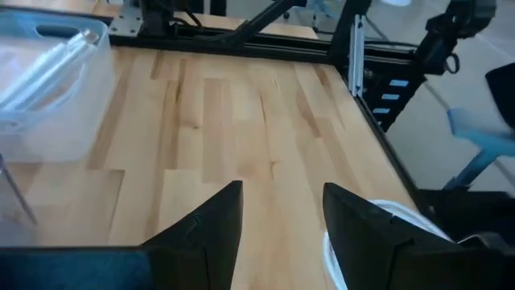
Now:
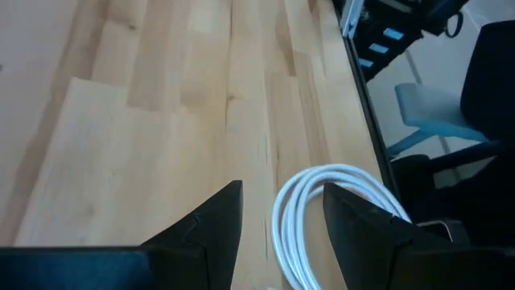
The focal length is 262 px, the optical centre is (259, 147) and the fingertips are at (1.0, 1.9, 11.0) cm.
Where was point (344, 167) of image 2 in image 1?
[378, 202]
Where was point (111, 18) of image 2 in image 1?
[182, 124]
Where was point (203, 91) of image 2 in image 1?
[252, 162]
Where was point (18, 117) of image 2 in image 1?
[138, 202]
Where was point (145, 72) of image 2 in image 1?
[210, 157]
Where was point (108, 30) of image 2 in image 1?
[181, 133]
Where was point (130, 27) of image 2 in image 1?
[194, 128]
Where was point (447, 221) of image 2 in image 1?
[482, 234]
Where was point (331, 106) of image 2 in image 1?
[355, 155]
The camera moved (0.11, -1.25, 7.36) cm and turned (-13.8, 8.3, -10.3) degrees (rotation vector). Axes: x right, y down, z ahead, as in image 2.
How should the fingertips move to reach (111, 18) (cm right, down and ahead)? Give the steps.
In image 1: (182, 124)
Lens distortion: small
Corrected for the turn = (182, 124) rotated by (13.8, -8.3, 10.3) degrees = (145, 36)
Disparity in x = 145 - 111 = 34 px
Pixels from centre = 145 - 259 = -114 px
Depth = (focal length * move right - pixels from centre * move ahead) / disparity = (262 * 0.11 - (-114) * 7.36) / 34 = (28.82 - (-839.04)) / 34 = 867.86 / 34 = 25.5 cm
Right of the camera ≈ -14.7 cm
Down from the camera ≈ -12.8 cm
From the fingertips = (right, down, depth) - fingertips = (-14.7, -12.8, 25.5) - (1.0, 1.9, 11.0) = (-15.7, -14.7, 14.5) cm
Between the fingers? no
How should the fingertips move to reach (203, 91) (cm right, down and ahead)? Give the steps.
In image 1: (252, 162)
Lens distortion: small
Corrected for the turn = (252, 162) rotated by (13.8, -8.3, 10.3) degrees = (216, 93)
Disparity in x = 216 - 203 = 13 px
Pixels from centre = 216 - 259 = -43 px
Depth = (focal length * move right - pixels from centre * move ahead) / disparity = (262 * 0.11 - (-43) * 7.36) / 13 = (28.82 - (-316.48)) / 13 = 345.3 / 13 = 26.6 cm
Right of the camera = (x - centre x) * depth / focal length = (203 - 259) * 26.6 / 262 = -5.7 cm
Down from the camera = (y - centre y) * depth / focal length = (91 - 147) * 26.6 / 262 = -5.7 cm
From the fingertips = (right, down, depth) - fingertips = (-5.7, -5.7, 26.6) - (1.0, 1.9, 11.0) = (-6.7, -7.6, 15.6) cm
Between the fingers? no
